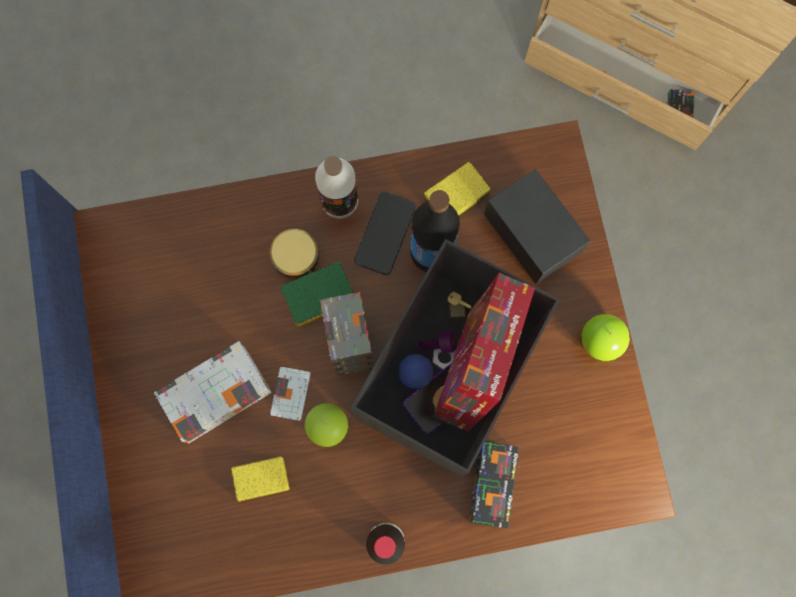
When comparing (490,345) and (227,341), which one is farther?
(227,341)

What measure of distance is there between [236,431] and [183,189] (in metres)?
1.224

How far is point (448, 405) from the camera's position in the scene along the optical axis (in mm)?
1407

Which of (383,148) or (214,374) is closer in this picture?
(214,374)

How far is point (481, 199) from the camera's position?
66.27 inches

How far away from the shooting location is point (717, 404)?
2.521m

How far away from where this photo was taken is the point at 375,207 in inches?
66.01

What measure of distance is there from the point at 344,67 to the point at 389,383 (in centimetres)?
139.5

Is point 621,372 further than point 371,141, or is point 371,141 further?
point 371,141

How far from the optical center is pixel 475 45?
2.743 metres

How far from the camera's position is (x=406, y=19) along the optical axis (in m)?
2.760

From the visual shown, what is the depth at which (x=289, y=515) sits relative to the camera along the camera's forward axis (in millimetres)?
1570

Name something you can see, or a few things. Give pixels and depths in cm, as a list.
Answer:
- bottle (336, 187): 154.0 cm

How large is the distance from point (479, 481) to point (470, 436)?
102mm

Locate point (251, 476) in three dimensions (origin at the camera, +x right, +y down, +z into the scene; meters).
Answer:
(-0.246, 0.298, 1.553)

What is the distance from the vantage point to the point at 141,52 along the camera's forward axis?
2735mm

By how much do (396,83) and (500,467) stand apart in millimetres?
1513

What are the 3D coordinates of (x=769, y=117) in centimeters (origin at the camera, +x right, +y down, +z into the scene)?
(108.2, -52.6, 269.7)
